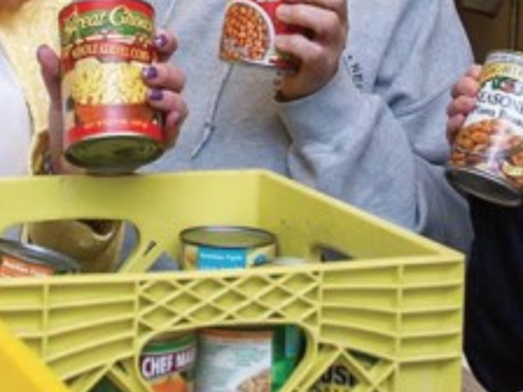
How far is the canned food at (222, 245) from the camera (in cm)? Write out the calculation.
Opposite edges: (180, 249), (277, 244)
True size ≈ 7.6 cm
Apparent size = √((277 - 180)² + (249 - 244)²) = 97 px
Focal length ≈ 1460 px
Depth = focal length · true size / apparent size = 1460 · 7.6 / 97 = 114.4 cm
